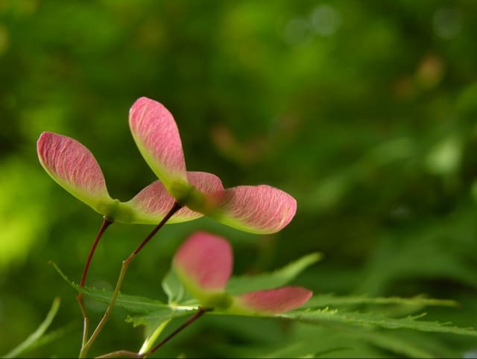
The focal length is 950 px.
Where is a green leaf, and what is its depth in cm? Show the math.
Location: (379, 300)
Opposite edges: (308, 302), (455, 302)
Apparent size = 455 − 308 = 147 px
Real size ≈ 2.6 cm
Depth = focal length × real size / apparent size = 950 × 2.6 / 147 = 16.8 cm
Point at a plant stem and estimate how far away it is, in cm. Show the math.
Location: (85, 274)
Opposite edges: (82, 345), (104, 217)
Apparent size = √((104 − 82)² + (345 − 217)²) = 130 px
Real size ≈ 1.9 cm
Depth = focal length × real size / apparent size = 950 × 1.9 / 130 = 13.9 cm
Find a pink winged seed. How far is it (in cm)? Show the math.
Location: (164, 200)
Opposite edges: (136, 211), (220, 182)
Apparent size = √((220 − 136)² + (211 − 182)²) = 89 px
Real size ≈ 1.3 cm
Depth = focal length × real size / apparent size = 950 × 1.3 / 89 = 13.9 cm
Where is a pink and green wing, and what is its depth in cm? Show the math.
Location: (159, 144)
Opposite edges: (140, 97), (182, 195)
Apparent size = √((182 − 140)² + (195 − 97)²) = 107 px
Real size ≈ 1.5 cm
Depth = focal length × real size / apparent size = 950 × 1.5 / 107 = 13.3 cm
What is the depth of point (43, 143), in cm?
13.4
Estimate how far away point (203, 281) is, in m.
0.129
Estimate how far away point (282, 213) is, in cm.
13.1
